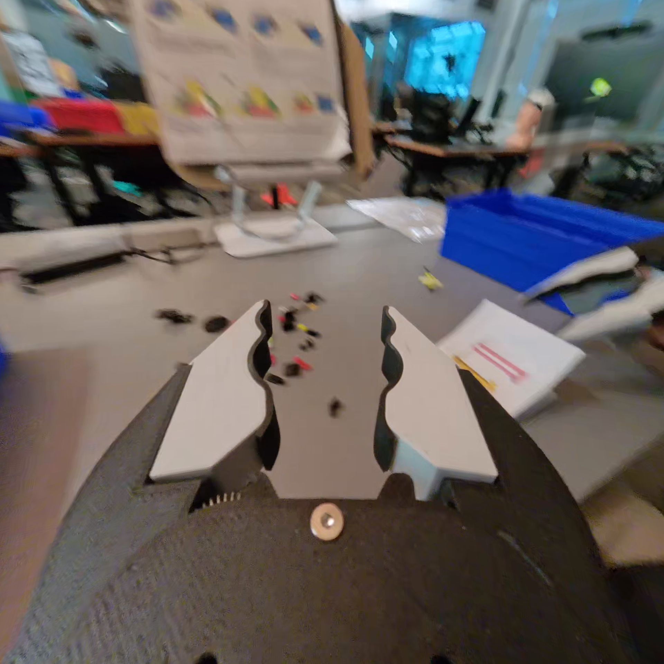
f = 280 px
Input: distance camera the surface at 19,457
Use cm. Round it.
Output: approximately 22 cm
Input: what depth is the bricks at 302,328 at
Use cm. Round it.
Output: approximately 35 cm
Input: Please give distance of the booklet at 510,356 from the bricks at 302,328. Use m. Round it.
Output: approximately 0.23 m
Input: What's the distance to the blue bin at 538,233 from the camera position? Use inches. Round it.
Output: approximately 16 in
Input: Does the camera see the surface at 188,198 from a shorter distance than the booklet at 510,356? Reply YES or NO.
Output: NO
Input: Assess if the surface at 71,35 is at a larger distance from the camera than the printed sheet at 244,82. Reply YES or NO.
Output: YES
